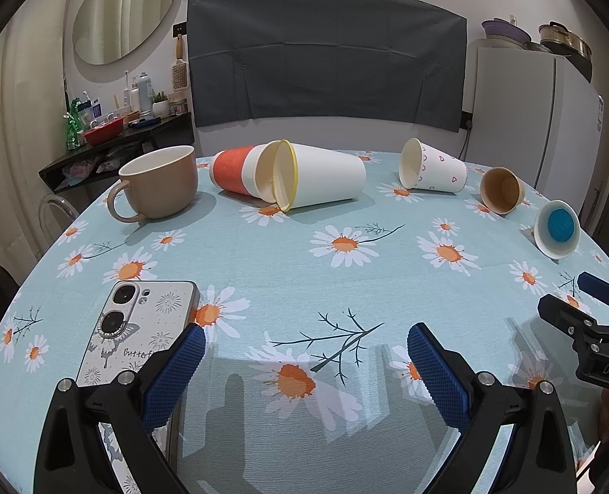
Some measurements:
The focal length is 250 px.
Question: Point (512,235) vs the phone @ (142,331): is the first one farther from the camera? Return a boolean.
Answer: true

Question: How far apart, point to point, are the phone @ (142,331) and point (446,286)? Give it in centimeters. Roughly is fine.
Answer: around 23 cm

Question: Let me know the depth of point (389,436). Give it in centimeters. Roughly is fine.
Answer: around 10 cm

Question: need distance point (120,298) to point (512,235)
Give it in centimeters. Roughly is fine.
Answer: around 43 cm

Question: What depth does the camera see point (233,463) at? Give it in centimeters. Roughly is fine.
Answer: around 8 cm

Question: For this photo, is point (164,110) or point (446,286) closer to the camera?
Answer: point (446,286)

Question: Q: distance between point (233,463) and point (389,436)? Give it in centimeters. Roughly is fine.
Answer: around 8 cm

